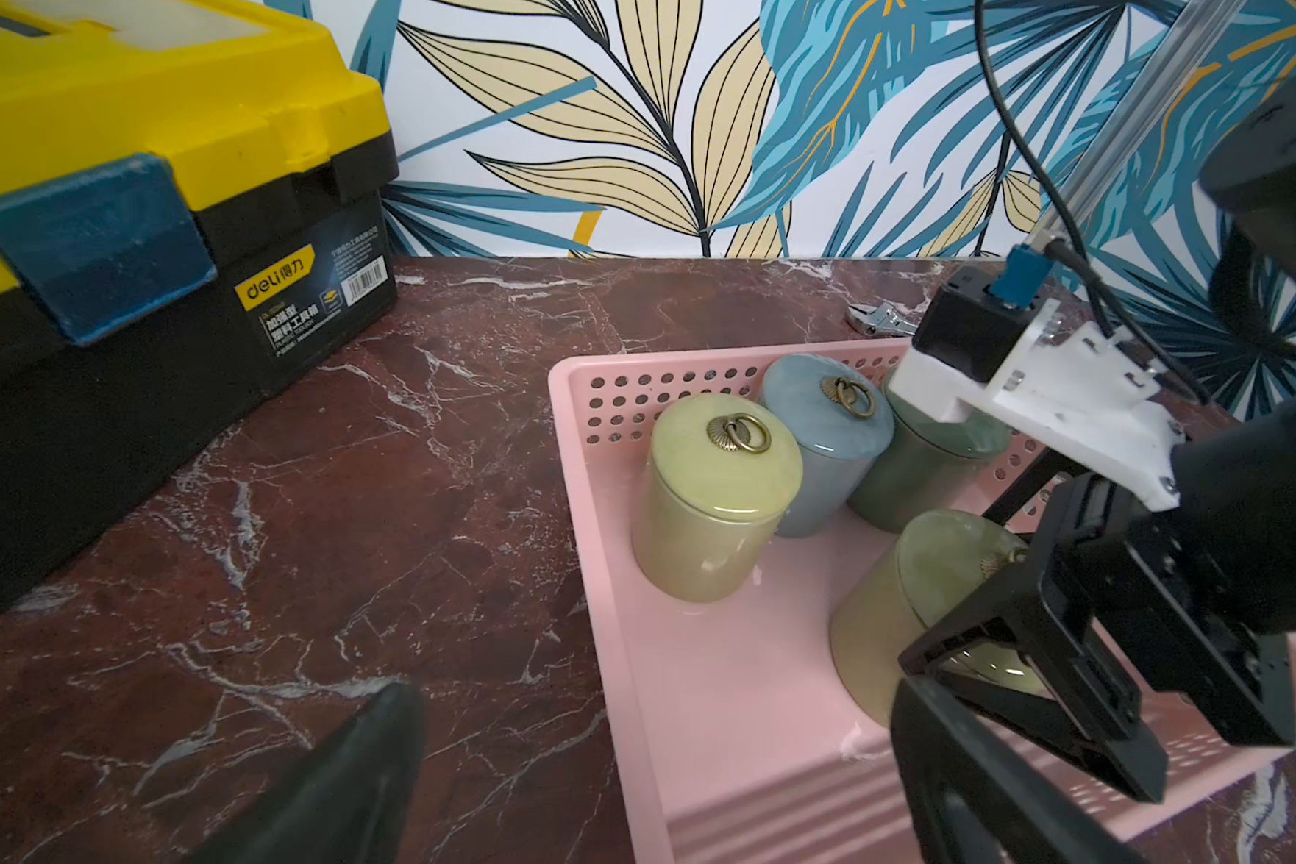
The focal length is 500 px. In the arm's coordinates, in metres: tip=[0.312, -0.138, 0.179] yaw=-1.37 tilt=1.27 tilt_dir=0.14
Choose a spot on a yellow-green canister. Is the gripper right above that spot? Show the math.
Yellow-green canister: pixel (880, 600)
Going straight down, the gripper lands at: (580, 844)
Offset right in the picture ≈ 0.130 m
Offset up in the picture ≈ 0.080 m
Picture right, in the arm's axes = (cos(yaw), sin(yaw)) = (cos(-1.37), sin(-1.37)) = (0.199, -0.980)
Picture up, in the arm's axes = (-sin(yaw), cos(yaw)) = (0.980, 0.199)
Move = offset right · picture right + offset up · picture up = 0.130 · (0.199, -0.980) + 0.080 · (0.980, 0.199) = (0.104, -0.111) m
New position = tip + move = (0.312, -0.138) + (0.104, -0.111) = (0.416, -0.249) m
Length of the move = √(0.104² + (-0.111)²) = 0.152 m
Lined up (within 0.02 m)? 0.152 ≥ 0.02, so no
